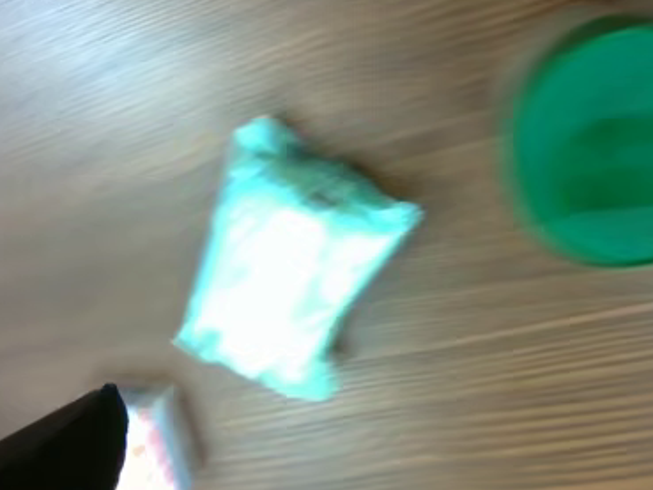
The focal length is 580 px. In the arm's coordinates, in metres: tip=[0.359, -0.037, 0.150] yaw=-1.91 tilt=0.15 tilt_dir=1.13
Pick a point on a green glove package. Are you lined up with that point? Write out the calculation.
Green glove package: at (312, 229)
Going straight down, the gripper lands at: (453, 140)
Offset right in the image: about -0.054 m
Offset up in the image: about -0.031 m
Image right, in the arm's axes = (cos(yaw), sin(yaw)) = (cos(-1.91), sin(-1.91)) = (-0.333, -0.943)
Image up, in the arm's axes = (-sin(yaw), cos(yaw)) = (0.943, -0.333)
Move = offset right * image right + offset up * image up = -0.054 * (-0.333, -0.943) + (-0.031) * (0.943, -0.333) = (-0.011, 0.061) m
New position = tip + move = (0.359, -0.037) + (-0.011, 0.061) = (0.348, 0.024) m
Distance to move = sqrt((-0.011)^2 + 0.061^2) = 0.062 m
Lined up (within 0.02 m)? 0.062 >= 0.02, so no
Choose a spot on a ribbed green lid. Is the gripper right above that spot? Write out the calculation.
Ribbed green lid: at (634, 121)
Going straight down, the gripper lands at: (453, 140)
Offset right in the image: about 0.049 m
Offset up in the image: about 0.033 m
Image right, in the arm's axes = (cos(yaw), sin(yaw)) = (cos(-1.91), sin(-1.91)) = (-0.333, -0.943)
Image up, in the arm's axes = (-sin(yaw), cos(yaw)) = (0.943, -0.333)
Move = offset right * image right + offset up * image up = 0.049 * (-0.333, -0.943) + 0.033 * (0.943, -0.333) = (0.015, -0.057) m
New position = tip + move = (0.359, -0.037) + (0.015, -0.057) = (0.374, -0.094) m
Distance to move = sqrt(0.015^2 + (-0.057)^2) = 0.059 m
Lined up (within 0.02 m)? 0.059 >= 0.02, so no
